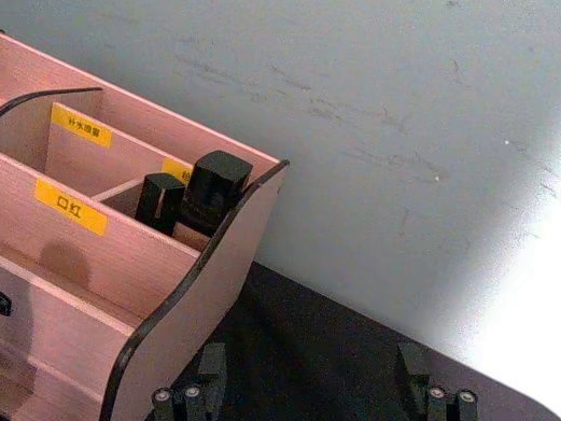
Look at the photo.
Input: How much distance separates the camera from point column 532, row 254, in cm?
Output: Looks like 36.8 cm.
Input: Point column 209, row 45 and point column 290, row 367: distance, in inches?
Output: Best guess: 11.6 in.
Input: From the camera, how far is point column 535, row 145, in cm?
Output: 34.1 cm, roughly.
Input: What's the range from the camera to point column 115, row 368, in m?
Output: Point column 115, row 368 sits about 0.181 m away.
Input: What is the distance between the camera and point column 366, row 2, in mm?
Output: Somewhere near 347 mm.
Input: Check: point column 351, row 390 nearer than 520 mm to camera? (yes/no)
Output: Yes.
